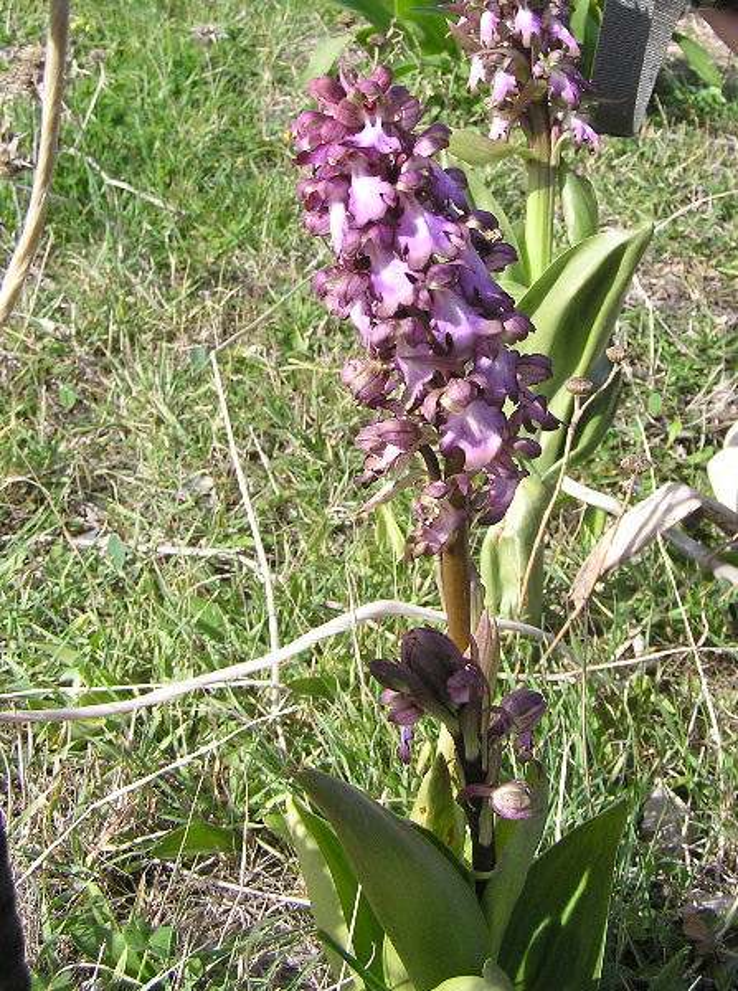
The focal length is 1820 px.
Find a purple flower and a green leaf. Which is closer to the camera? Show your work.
Purple flower: at (416, 301), depth ≈ 62.3 cm
Green leaf: at (578, 316), depth ≈ 91.3 cm
Compare the depths: 62.3 < 91.3
Closer: purple flower
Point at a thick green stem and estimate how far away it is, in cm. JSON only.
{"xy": [540, 192], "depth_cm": 94.5}
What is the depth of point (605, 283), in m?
0.91
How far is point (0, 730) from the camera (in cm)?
87.9
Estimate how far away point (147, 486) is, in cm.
105.0
